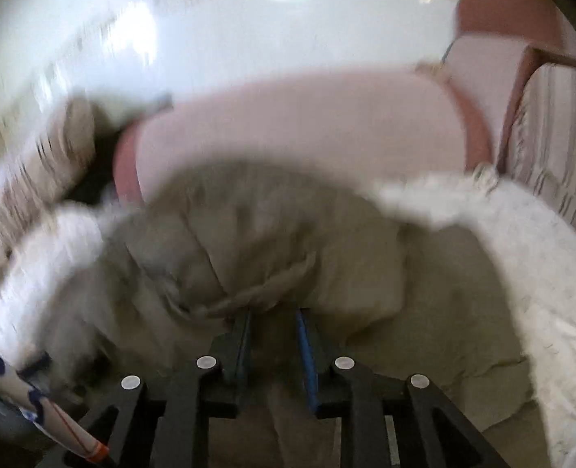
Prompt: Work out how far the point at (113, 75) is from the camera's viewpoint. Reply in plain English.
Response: It's about 50.4 cm away.

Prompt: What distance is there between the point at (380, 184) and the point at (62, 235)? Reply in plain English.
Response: ~66.1 cm

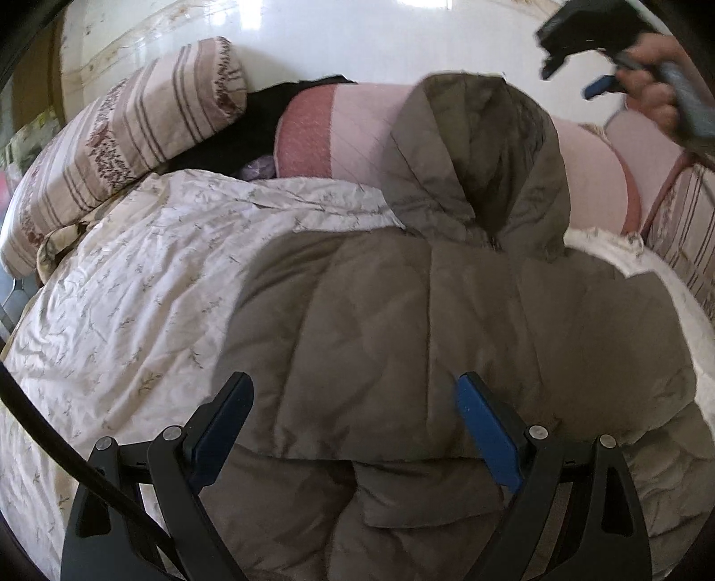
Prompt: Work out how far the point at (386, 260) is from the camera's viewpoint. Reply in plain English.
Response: It's about 18.8 cm away.

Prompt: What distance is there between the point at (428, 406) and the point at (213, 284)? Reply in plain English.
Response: ~25.6 cm

